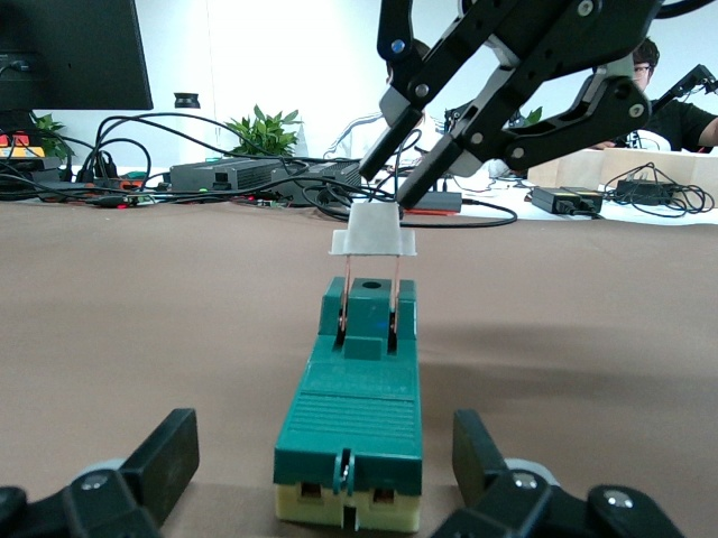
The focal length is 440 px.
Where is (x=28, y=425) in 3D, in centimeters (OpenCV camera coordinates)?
(-13.6, 6.2, 17.6)

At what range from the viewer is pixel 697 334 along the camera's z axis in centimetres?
26.7

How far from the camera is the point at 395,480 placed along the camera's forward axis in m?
0.125

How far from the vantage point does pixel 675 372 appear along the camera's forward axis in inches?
8.81

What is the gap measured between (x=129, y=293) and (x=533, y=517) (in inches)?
12.19

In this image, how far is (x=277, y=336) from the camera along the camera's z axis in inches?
10.06

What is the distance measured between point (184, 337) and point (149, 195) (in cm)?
51.6

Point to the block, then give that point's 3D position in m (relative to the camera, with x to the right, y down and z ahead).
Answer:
(353, 399), at (-0.003, 0.043, 0.148)

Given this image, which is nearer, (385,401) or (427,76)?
(385,401)

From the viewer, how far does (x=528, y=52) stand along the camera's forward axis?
0.197m

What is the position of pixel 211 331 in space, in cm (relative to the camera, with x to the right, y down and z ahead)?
(-9.1, 3.4, 26.1)

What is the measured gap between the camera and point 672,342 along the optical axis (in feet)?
0.840

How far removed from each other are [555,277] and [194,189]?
596mm

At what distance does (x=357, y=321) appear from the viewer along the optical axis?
186 mm

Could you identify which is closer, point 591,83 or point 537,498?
point 537,498

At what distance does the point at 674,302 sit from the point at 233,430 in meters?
0.322

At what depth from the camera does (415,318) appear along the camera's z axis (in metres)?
0.189

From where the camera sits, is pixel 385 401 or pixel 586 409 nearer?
pixel 385 401
